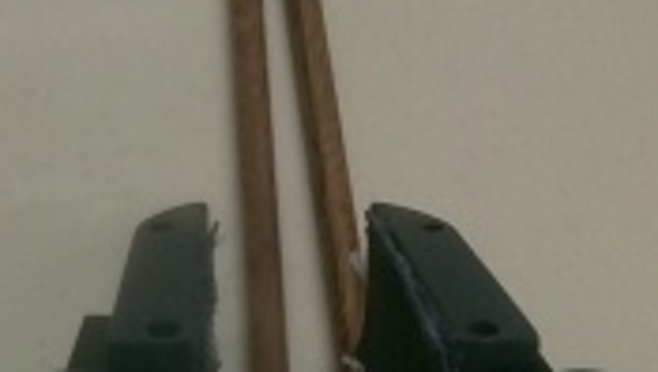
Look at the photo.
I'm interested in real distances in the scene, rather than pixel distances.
The estimated distance from the spot at pixel (174, 257) to the spot at pixel (16, 227) is 50 mm.
Measured from the camera, the spot at pixel (114, 28) sits behind the spot at pixel (16, 227) by 27 mm.
The z-distance from the camera to the spot at pixel (174, 257) is 91 mm.
